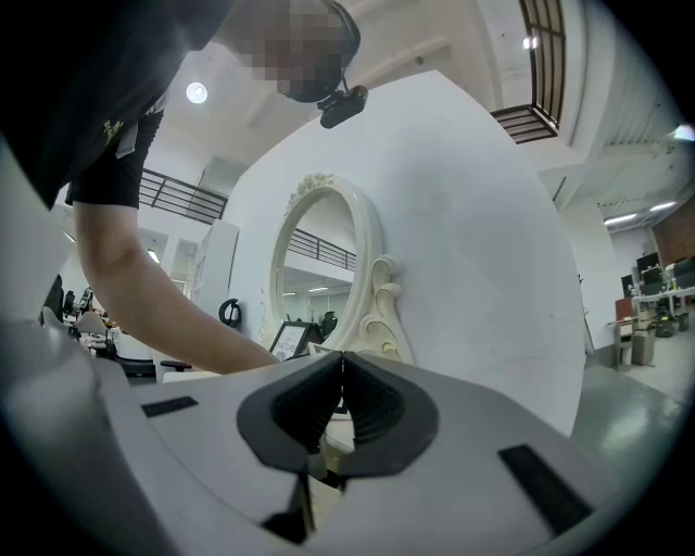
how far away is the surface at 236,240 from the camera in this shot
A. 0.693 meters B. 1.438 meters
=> B
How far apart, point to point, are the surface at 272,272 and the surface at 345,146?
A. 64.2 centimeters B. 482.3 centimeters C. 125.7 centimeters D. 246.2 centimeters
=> A
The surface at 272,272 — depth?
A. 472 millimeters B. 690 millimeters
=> B
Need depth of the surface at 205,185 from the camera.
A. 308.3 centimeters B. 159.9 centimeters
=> A
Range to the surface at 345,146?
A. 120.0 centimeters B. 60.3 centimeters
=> B
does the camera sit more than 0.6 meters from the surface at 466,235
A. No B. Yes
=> A
